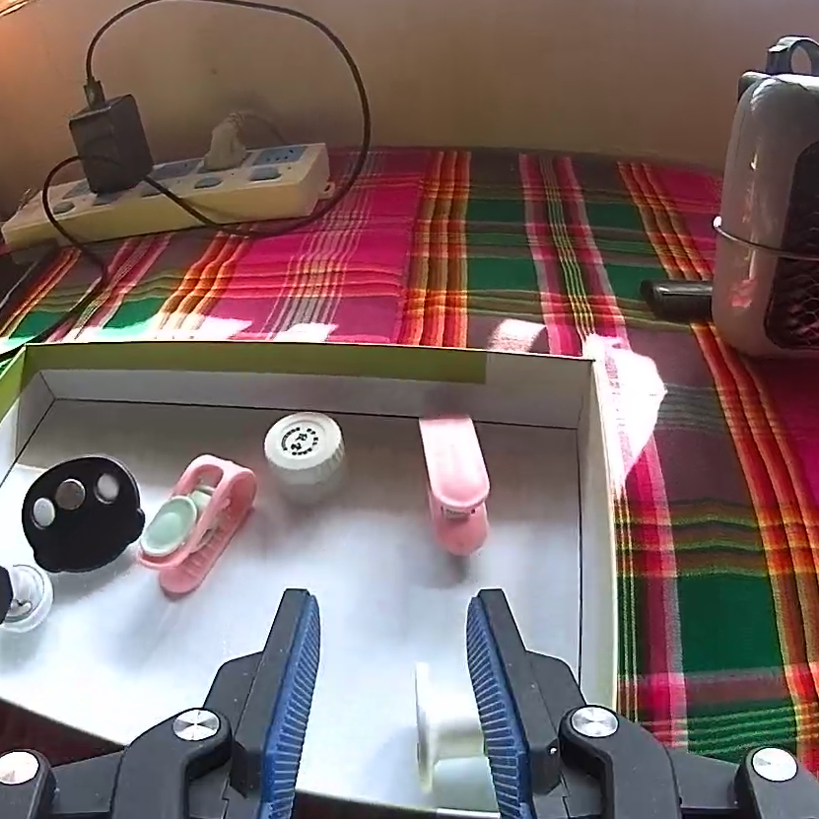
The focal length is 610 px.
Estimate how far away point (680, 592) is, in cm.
17.6
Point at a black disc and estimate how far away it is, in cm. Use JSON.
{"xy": [82, 520], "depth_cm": 19.4}
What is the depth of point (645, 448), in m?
0.217
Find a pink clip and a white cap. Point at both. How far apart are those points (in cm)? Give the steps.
Pink clip: pixel (453, 486), depth ≈ 17.9 cm
White cap: pixel (304, 451), depth ≈ 20.1 cm
Offset across the image ≈ 4.9 cm
Depth offset = 20.1 − 17.9 = 2.2 cm
Distance = √(offset across the image² + depth offset²) = √(4.9² + 2.2²) = 5.4 cm
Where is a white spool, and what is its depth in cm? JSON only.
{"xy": [442, 739], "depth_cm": 12.9}
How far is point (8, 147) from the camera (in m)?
0.445
